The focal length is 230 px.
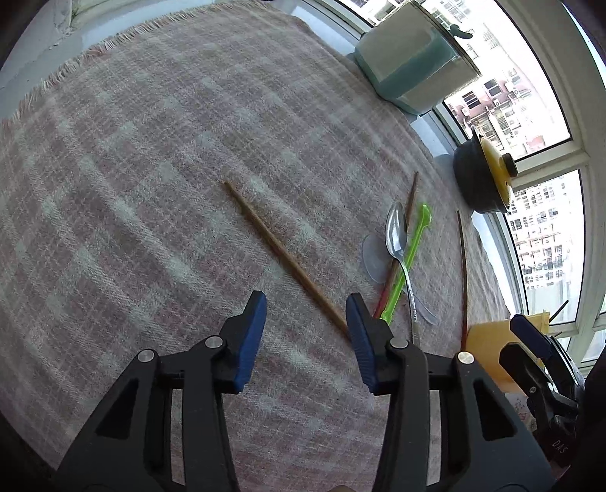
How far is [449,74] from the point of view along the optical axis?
207 mm

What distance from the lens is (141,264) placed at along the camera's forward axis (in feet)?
0.362

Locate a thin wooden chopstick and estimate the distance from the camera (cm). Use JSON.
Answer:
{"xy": [280, 250], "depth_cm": 15.4}

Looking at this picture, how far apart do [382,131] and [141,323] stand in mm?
302

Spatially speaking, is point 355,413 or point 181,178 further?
point 355,413

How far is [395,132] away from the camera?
0.271 metres

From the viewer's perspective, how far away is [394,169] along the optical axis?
0.805ft

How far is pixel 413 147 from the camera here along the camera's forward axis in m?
0.286

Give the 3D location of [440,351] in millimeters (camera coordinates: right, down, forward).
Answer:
(170, 140, 231)

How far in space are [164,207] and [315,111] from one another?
0.535 ft

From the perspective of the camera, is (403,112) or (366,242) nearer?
(366,242)

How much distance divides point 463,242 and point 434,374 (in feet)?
1.041

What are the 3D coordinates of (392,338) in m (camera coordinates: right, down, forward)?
(0.033, 0.037, 0.077)

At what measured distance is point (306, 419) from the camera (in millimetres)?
137

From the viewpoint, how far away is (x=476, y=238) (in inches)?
13.91

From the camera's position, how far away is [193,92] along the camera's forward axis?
0.145 metres

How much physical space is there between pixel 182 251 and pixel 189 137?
8.0 centimetres

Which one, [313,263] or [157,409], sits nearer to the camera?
[157,409]
